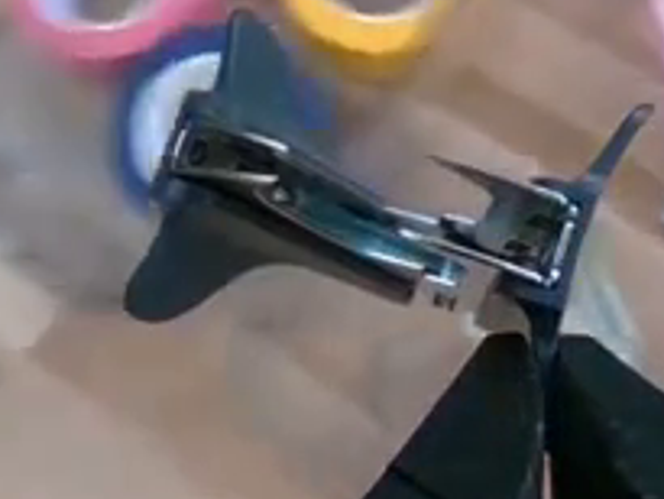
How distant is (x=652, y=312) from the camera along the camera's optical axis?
1.003 ft

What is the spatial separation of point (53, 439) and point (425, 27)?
6.55 inches

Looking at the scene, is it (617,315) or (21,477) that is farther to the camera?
(21,477)

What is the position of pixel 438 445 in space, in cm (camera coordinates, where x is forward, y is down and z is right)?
(7.9, 1.5, 0.8)

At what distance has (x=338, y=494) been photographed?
311 mm

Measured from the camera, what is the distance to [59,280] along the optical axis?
34.0 centimetres

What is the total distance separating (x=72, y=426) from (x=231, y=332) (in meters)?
0.055

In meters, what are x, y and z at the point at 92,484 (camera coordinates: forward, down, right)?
(0.324, 0.069, -0.070)

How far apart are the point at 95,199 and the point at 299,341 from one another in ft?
0.268

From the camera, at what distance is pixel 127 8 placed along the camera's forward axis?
334mm

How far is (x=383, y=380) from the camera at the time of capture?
1.036 ft

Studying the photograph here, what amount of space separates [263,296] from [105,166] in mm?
69

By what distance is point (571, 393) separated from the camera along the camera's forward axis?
88 millimetres

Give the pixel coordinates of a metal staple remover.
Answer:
[367,218]

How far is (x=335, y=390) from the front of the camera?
0.318 m

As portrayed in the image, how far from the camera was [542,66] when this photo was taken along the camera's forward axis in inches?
12.94

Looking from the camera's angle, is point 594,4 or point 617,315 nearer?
point 617,315
